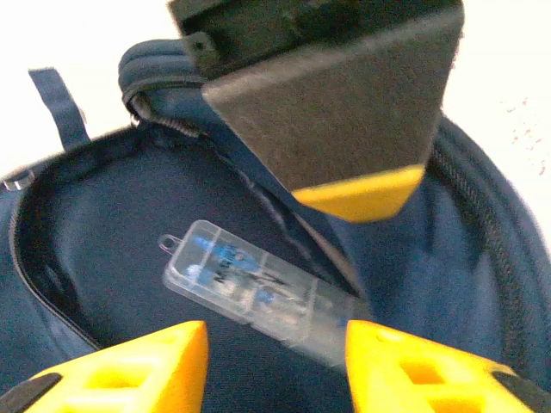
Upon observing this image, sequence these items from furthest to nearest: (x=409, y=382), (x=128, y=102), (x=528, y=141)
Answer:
(x=528, y=141), (x=128, y=102), (x=409, y=382)

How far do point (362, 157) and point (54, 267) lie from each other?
0.476 feet

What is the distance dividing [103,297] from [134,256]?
2.4cm

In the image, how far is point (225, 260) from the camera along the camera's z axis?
0.595 ft

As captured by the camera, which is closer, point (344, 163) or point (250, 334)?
point (344, 163)

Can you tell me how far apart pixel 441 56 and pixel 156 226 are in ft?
0.508

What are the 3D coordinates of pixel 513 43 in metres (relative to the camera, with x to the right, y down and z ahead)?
(0.345, -0.242, 0.486)

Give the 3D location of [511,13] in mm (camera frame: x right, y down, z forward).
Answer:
(338, -282, 480)

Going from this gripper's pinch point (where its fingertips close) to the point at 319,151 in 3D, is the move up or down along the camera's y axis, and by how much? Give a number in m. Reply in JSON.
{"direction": "up", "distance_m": 0.050}

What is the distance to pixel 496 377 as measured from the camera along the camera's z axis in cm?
6.2

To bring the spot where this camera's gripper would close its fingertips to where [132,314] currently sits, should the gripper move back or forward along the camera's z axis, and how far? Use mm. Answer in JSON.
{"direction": "forward", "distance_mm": 61}

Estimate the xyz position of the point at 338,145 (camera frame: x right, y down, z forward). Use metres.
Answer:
(0.015, -0.015, 0.081)

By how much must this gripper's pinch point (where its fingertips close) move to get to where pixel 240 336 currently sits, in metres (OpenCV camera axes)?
(-0.018, 0.028, 0.075)

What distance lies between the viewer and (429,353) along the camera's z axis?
7.1 cm

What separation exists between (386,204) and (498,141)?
55.2 cm

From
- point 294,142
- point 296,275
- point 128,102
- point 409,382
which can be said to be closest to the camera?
point 409,382

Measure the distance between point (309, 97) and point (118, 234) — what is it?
5.28 inches

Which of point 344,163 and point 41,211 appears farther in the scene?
point 41,211

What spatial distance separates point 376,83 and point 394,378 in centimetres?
5.9

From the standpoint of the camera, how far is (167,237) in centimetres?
17.9

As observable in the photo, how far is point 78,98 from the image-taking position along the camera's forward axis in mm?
336

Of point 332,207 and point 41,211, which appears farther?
point 41,211

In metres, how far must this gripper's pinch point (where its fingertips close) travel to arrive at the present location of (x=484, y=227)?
0.069

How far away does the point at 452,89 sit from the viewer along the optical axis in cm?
56.9

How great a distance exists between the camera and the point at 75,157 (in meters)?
0.170

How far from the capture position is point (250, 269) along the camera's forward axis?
18.5 cm

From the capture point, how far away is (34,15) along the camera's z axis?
1.237ft
